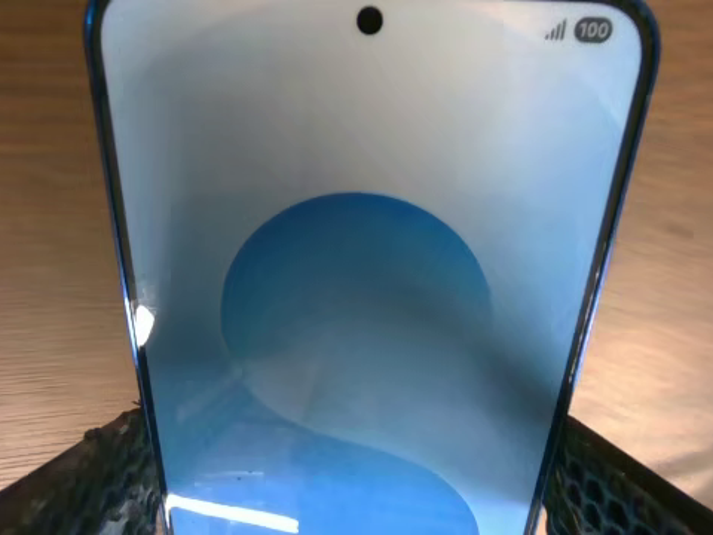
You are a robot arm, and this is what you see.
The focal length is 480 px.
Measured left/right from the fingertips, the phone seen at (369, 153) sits 0.2 cm to the right.
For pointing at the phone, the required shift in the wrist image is up.
